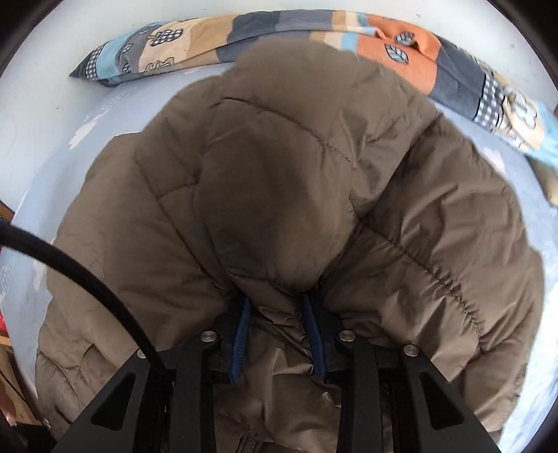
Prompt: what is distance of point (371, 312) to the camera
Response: Around 7.8 cm

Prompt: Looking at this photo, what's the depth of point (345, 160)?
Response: Around 7.6 cm

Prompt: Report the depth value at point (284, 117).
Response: Around 7.2 cm

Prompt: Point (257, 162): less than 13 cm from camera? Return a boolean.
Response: True

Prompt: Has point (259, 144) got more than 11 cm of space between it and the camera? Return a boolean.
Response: False

